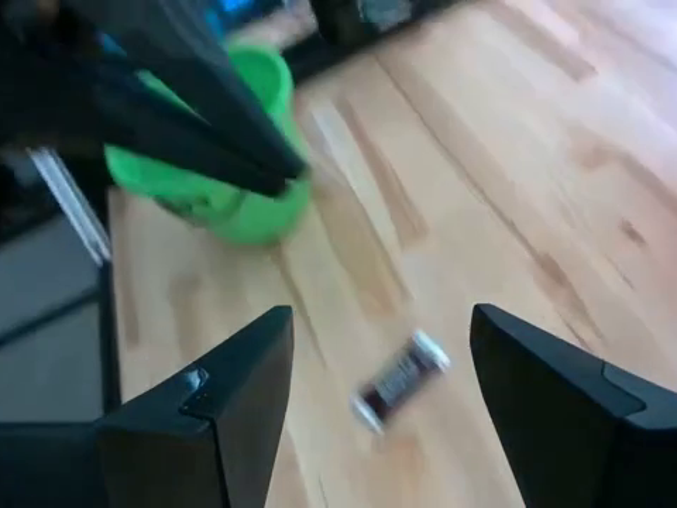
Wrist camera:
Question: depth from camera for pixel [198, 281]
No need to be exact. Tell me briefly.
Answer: From where the picture was taken, pixel [198, 281] is about 462 mm away.

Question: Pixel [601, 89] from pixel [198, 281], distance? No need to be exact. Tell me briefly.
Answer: Measured point to point, pixel [601, 89] and pixel [198, 281] are 430 mm apart.

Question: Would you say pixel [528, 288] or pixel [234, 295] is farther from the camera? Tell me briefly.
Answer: In this photo, of pixel [528, 288] and pixel [234, 295], the more distant one is pixel [234, 295].

